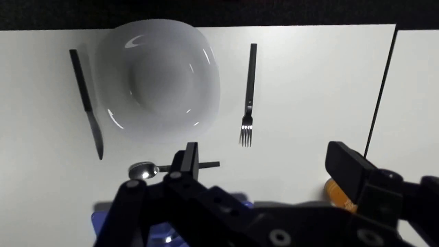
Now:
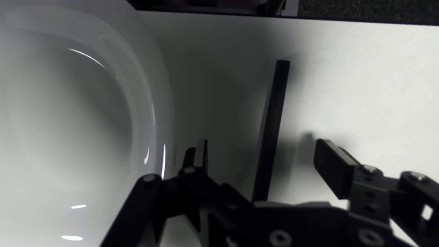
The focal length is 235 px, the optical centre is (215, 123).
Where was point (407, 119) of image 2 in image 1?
[306, 62]
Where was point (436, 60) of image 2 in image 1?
[313, 38]
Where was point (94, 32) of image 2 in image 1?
[180, 40]
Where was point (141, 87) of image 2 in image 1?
[202, 62]
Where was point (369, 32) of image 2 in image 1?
[289, 29]
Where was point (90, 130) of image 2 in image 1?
[177, 84]
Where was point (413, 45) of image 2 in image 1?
[305, 33]
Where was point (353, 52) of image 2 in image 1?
[284, 38]
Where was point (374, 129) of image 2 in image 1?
[295, 67]
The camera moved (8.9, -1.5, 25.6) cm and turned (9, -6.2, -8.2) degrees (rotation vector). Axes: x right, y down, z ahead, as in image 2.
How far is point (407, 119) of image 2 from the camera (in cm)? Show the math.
Match in image 1: (306, 62)
Lens distortion: small
Corrected for the turn = (306, 62) rotated by (-9, 6.2, 8.2) degrees = (339, 114)
Disparity in x = 339 - 407 = -68 px
Pixels from centre = 339 - 215 = 124 px
Depth = (focal length · move right - pixels from centre · move ahead) / disparity = (235 · 8.9 - 124 · 25.6) / (-68) = (2091.5 - 3174.4) / (-68) = -1082.9 / (-68) = 15.9 cm
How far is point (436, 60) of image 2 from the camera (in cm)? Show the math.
Match in image 1: (313, 38)
Lens distortion: small
Corrected for the turn = (313, 38) rotated by (-9, 6.2, 8.2) degrees = (349, 91)
Disparity in x = 349 - 436 = -87 px
Pixels from centre = 349 - 215 = 134 px
Depth = (focal length · move right - pixels from centre · move ahead) / disparity = (235 · 8.9 - 134 · 25.6) / (-87) = (2091.5 - 3430.4) / (-87) = -1338.9 / (-87) = 15.4 cm
